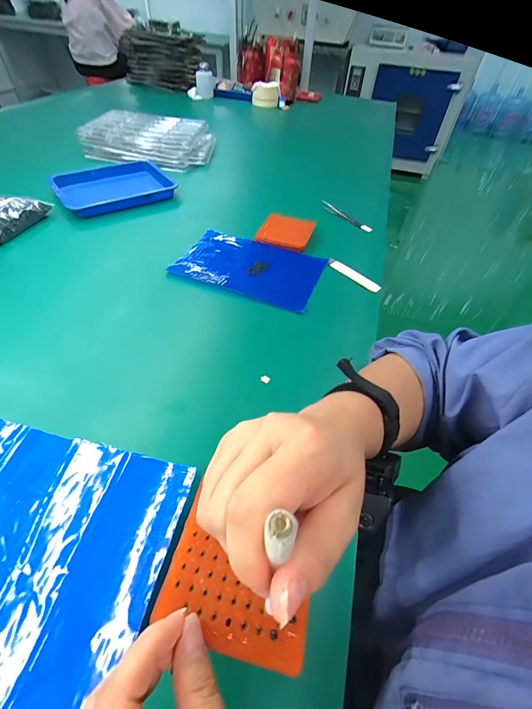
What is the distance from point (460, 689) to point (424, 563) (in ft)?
0.209

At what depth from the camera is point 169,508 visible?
0.896 ft

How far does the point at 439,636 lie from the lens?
0.627 ft

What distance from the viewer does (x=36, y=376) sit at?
0.355 meters

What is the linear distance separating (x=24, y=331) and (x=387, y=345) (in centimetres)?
44.4

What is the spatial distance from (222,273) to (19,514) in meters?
0.377

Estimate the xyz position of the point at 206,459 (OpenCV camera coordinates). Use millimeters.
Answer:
(-56, 98, 301)

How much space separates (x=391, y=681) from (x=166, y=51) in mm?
1644

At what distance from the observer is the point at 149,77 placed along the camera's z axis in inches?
48.73

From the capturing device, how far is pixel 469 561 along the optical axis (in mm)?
201

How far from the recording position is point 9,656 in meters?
0.213

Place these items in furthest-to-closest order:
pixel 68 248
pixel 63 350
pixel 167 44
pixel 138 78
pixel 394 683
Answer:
pixel 138 78 > pixel 167 44 > pixel 68 248 > pixel 63 350 > pixel 394 683

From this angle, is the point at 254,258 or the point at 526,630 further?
the point at 254,258

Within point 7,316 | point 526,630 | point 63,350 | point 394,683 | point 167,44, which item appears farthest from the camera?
point 167,44

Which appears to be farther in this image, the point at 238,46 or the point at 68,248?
the point at 238,46

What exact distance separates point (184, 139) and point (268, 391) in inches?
27.65

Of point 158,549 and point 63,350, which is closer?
point 158,549

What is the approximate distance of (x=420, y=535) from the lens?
245mm

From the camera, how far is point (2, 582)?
0.238 metres

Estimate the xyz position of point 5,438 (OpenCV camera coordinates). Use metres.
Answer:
(-0.248, 0.081, 0.307)

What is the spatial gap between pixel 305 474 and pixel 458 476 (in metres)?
0.171

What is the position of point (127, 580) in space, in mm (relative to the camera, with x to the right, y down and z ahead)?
(-104, 169, 241)

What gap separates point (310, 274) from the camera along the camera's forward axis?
51.2 cm
